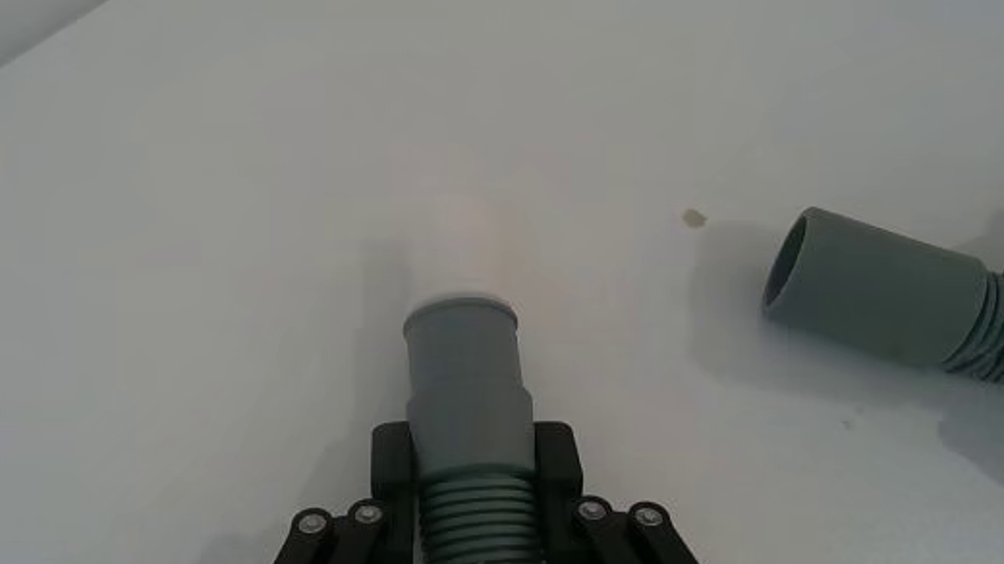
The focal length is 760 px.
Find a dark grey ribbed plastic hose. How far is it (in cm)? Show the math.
Pixel: (989, 327)
Endpoints: (906, 365), (943, 247)
Size in the image = sqrt((943 - 906)^2 + (365 - 247)^2) = 124 px
True size: about 2.9 cm
Distance from the camera = focal length * true size / size in the image = 760 * 2.9 / 124 = 17.8 cm
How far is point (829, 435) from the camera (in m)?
0.186
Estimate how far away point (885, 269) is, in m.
0.172
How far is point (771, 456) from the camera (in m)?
0.181
